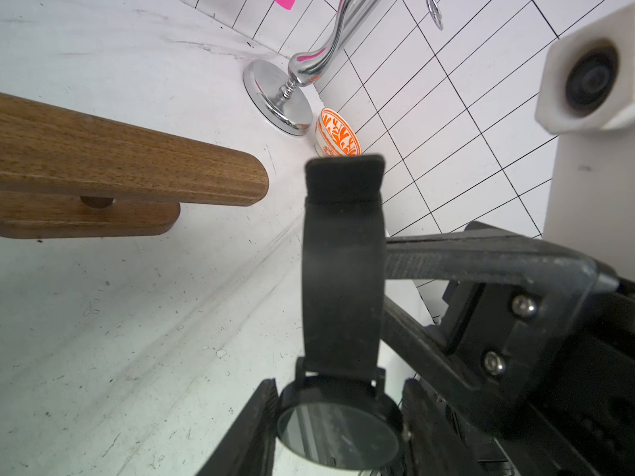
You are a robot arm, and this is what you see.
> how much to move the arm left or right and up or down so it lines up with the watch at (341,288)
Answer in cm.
0.2 cm to the right and 4.4 cm up
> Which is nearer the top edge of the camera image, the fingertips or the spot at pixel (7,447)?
the fingertips
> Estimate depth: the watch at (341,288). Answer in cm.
7.3 cm
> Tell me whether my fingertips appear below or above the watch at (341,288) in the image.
below
